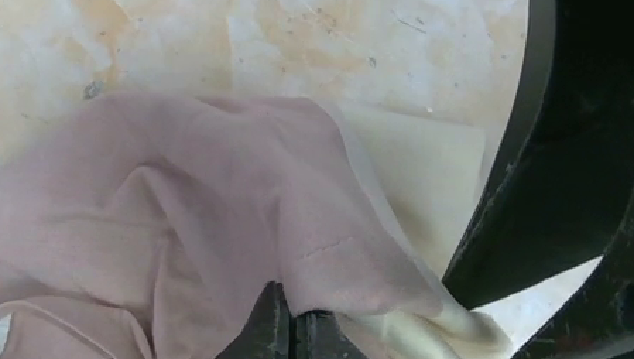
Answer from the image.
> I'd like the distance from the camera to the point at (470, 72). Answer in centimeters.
24.1
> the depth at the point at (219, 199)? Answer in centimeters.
17.1
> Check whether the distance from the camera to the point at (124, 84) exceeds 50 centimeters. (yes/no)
No.
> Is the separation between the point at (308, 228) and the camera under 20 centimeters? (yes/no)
Yes.
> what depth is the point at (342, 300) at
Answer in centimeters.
13.1
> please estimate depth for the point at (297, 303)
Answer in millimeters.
129
